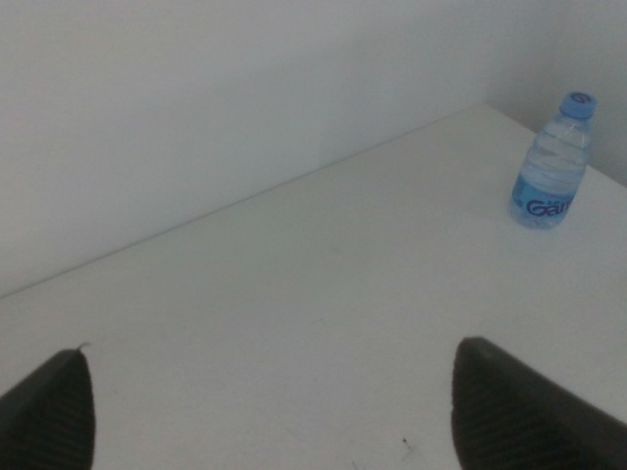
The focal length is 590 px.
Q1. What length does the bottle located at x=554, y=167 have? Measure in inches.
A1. about 6.4 inches

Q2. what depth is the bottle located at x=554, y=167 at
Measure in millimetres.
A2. about 642 millimetres

